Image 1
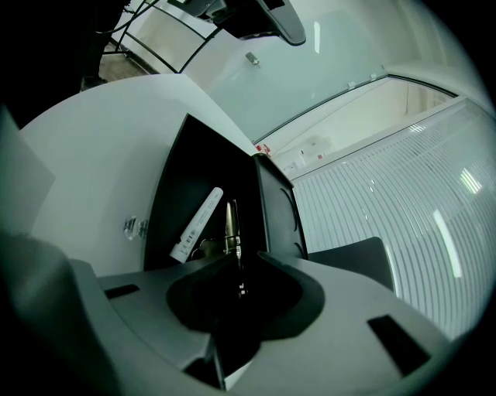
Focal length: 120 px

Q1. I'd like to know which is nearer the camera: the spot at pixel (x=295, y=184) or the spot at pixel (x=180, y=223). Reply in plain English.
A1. Should be the spot at pixel (x=180, y=223).

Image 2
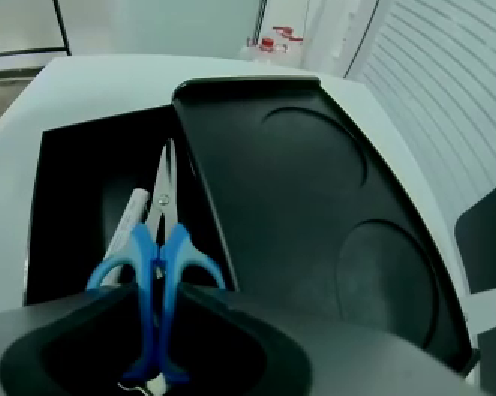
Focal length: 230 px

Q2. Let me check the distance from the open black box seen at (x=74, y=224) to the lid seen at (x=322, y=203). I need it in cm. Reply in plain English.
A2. I'd say 17.0 centimetres.

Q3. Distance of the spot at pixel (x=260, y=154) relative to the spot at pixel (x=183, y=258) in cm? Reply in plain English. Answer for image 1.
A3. Roughly 16.6 centimetres in a straight line.

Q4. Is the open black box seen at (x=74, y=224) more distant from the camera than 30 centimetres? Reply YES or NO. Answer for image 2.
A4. NO

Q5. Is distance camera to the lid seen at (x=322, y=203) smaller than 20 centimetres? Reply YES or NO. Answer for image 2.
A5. YES

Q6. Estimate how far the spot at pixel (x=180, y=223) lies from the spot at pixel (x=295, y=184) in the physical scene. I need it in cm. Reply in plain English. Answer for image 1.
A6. It's about 55.6 centimetres.

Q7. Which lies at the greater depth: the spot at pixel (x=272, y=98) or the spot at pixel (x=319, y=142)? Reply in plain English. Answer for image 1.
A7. The spot at pixel (x=319, y=142) is deeper.

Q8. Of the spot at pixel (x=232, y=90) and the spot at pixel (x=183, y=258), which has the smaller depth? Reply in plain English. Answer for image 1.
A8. That's the spot at pixel (x=183, y=258).

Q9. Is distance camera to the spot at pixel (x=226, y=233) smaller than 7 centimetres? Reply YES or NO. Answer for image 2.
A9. NO

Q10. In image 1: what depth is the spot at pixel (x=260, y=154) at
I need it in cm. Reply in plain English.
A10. Maybe 17.4 centimetres.

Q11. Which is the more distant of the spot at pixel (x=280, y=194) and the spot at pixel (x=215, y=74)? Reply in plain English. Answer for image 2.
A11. The spot at pixel (x=215, y=74) is further.

